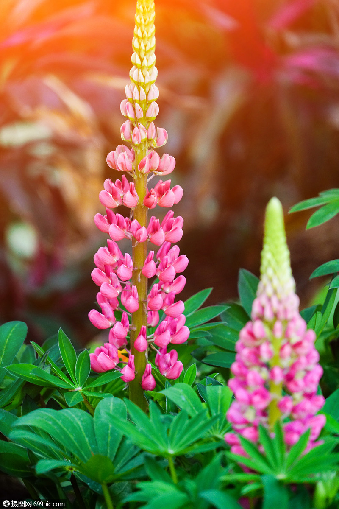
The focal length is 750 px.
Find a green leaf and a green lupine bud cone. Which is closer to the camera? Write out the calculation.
Green leaf: at (63, 429), depth: about 62.7 cm
Green lupine bud cone: at (275, 254), depth: about 54.6 cm
Compare the depths: 54.6 < 62.7
Closer: green lupine bud cone
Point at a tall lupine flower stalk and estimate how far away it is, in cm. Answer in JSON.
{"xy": [276, 353], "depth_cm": 55.6}
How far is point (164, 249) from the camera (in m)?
0.73
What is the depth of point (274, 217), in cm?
53.9
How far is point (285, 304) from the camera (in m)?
0.55
